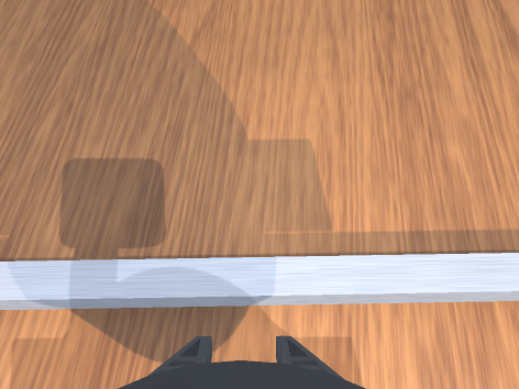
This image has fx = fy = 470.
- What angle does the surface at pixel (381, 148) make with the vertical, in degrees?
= 90
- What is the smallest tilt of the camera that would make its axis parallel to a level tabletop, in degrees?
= 57
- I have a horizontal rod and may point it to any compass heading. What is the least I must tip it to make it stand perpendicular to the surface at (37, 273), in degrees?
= 90
